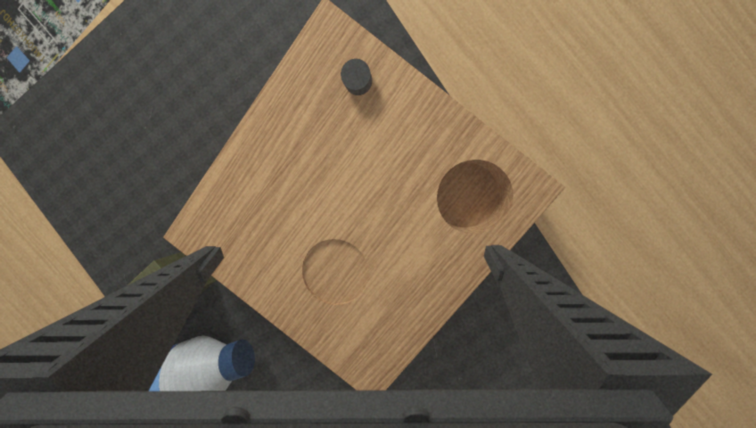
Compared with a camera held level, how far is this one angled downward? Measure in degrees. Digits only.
82
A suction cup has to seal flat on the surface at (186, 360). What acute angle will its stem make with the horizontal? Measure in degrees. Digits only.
33
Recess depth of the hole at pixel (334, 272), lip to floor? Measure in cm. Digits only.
0.3
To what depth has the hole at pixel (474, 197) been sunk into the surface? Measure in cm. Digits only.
3.0
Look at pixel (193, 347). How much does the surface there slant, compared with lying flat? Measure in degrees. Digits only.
80
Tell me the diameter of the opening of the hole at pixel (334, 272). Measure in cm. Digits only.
4.9
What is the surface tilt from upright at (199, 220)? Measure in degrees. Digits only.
90
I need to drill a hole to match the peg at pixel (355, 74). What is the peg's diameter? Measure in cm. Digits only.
1.9
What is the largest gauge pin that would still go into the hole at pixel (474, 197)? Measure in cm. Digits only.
5.0
